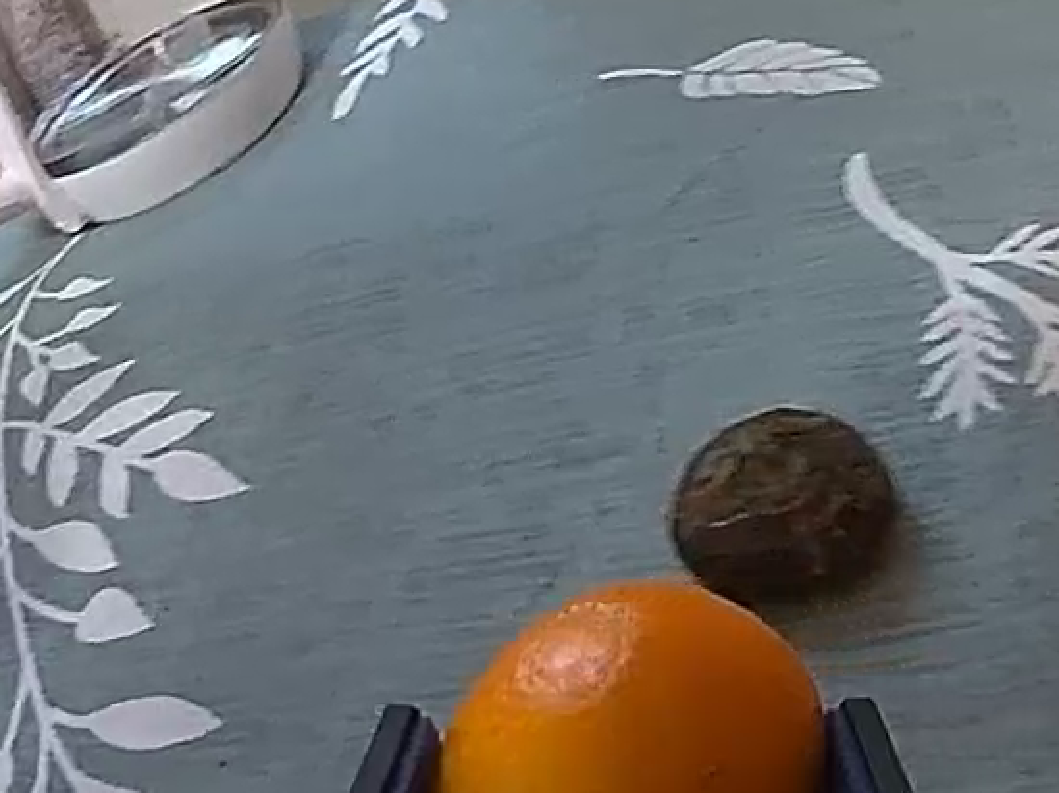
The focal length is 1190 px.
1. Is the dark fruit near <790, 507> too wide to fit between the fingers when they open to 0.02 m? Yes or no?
Yes.
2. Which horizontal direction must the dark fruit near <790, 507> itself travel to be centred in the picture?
left
